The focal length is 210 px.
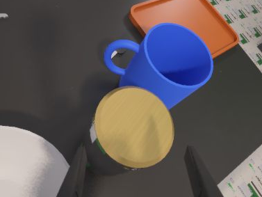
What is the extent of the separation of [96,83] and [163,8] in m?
0.220

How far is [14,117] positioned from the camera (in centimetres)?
25.6

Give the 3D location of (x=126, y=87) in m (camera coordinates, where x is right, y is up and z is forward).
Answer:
(-0.004, 0.010, 0.197)

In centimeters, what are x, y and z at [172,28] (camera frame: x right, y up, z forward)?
(5.1, 8.8, 27.0)

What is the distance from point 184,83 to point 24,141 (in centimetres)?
21.8

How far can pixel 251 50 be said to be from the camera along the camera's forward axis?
1.686 m

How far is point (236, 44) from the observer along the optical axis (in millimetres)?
453

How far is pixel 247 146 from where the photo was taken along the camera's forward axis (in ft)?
1.169

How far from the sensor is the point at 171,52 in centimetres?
30.9

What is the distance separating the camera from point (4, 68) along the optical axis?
0.275 m

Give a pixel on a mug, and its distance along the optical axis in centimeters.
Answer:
(169, 59), 32.2 centimeters

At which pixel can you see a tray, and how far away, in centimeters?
[188,15], 43.6 centimeters

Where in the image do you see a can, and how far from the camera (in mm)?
[127, 132], 178 mm

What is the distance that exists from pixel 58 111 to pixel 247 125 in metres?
0.309

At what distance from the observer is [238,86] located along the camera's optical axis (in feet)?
1.329

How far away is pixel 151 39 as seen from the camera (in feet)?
0.911

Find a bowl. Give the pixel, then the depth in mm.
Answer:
(0, 179), 223 mm

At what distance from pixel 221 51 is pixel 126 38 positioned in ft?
0.613
